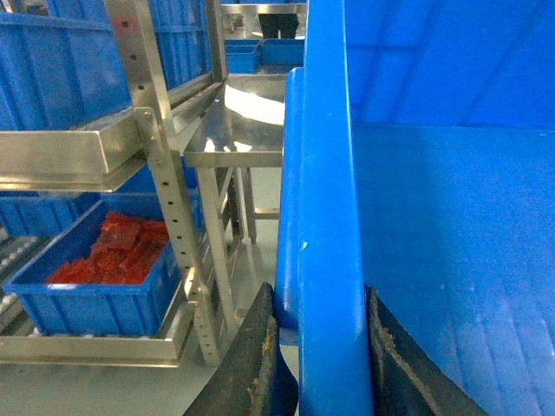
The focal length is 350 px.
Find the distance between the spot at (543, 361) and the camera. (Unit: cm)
Maybe 20.8 centimetres.
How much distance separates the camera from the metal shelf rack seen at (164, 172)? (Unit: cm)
About 70.3 centimetres from the camera.
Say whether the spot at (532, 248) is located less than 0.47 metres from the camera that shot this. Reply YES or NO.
YES.
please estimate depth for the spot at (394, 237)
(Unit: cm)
24.5 centimetres, roughly.
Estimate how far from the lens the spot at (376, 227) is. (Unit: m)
It's 0.245 metres away.
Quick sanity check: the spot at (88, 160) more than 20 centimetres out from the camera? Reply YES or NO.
YES.
